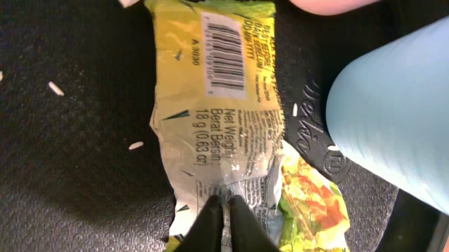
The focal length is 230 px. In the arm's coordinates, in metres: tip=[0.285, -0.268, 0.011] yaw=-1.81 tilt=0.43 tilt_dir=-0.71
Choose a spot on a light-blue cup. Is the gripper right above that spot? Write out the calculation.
Light-blue cup: pixel (387, 107)
Going straight down, the gripper lands at: (217, 192)
Error right in the image ≈ 0.049 m
Error up in the image ≈ 0.042 m
Image right, in the arm's axes = (cos(yaw), sin(yaw)) = (cos(-1.81), sin(-1.81)) = (-0.237, -0.972)
Image up, in the arm's axes = (-sin(yaw), cos(yaw)) = (0.972, -0.237)
Move = error right · image right + error up · image up = 0.049 · (-0.237, -0.972) + 0.042 · (0.972, -0.237) = (0.029, -0.058) m
New position = tip + move = (0.285, -0.268) + (0.029, -0.058) = (0.314, -0.326) m
Distance to move = √(0.029² + (-0.058)²) = 0.065 m
Lined up (within 0.02 m)? 0.065 ≥ 0.02, so no
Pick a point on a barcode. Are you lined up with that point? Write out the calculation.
Barcode: pixel (222, 33)
Going straight down, the gripper lands at: (217, 192)
Error right in the image ≈ -0.003 m
Error up in the image ≈ 0.069 m
Image right, in the arm's axes = (cos(yaw), sin(yaw)) = (cos(-1.81), sin(-1.81)) = (-0.237, -0.972)
Image up, in the arm's axes = (-sin(yaw), cos(yaw)) = (0.972, -0.237)
Move = error right · image right + error up · image up = -0.003 · (-0.237, -0.972) + 0.069 · (0.972, -0.237) = (0.068, -0.013) m
New position = tip + move = (0.285, -0.268) + (0.068, -0.013) = (0.353, -0.281) m
Distance to move = √(0.068² + (-0.013)²) = 0.069 m
Lined up (within 0.02 m)? 0.069 ≥ 0.02, so no
